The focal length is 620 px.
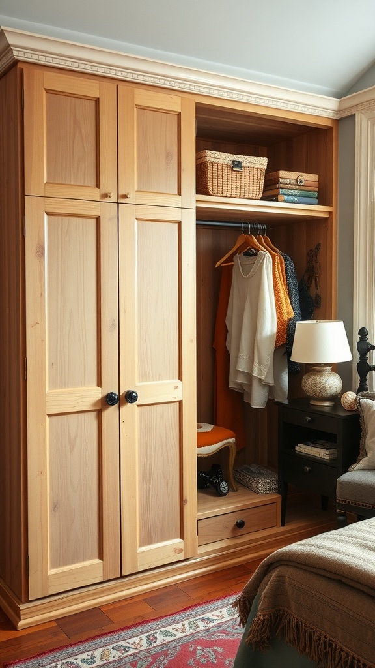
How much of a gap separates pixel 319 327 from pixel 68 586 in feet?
5.66

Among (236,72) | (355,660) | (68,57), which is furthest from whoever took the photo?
(236,72)

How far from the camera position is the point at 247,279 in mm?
3496

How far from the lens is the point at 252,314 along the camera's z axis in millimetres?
3477

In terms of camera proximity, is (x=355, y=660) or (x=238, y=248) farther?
(x=238, y=248)

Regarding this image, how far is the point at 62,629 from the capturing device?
259 centimetres

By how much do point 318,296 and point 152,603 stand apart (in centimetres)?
194

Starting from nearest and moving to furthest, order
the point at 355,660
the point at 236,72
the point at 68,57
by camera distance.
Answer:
the point at 355,660 → the point at 68,57 → the point at 236,72

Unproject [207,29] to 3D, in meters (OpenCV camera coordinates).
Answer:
(0.09, -1.42, 2.88)

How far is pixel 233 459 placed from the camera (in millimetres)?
3441

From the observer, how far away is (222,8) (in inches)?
110

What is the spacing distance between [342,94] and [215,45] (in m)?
0.93

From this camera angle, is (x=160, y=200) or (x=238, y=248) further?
(x=238, y=248)

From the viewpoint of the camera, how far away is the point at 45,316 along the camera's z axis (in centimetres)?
263

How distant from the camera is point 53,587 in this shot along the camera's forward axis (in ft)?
8.80

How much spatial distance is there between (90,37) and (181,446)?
1938 millimetres

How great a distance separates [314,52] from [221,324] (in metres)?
1.55

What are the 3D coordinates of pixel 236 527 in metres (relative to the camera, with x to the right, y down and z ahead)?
(0.26, 1.03, 3.27)

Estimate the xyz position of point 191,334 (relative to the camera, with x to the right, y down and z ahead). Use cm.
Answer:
(2, 0, 304)

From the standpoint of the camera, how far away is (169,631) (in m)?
2.55

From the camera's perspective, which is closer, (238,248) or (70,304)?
(70,304)

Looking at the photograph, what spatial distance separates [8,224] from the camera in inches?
107

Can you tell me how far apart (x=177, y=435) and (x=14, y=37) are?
189 cm
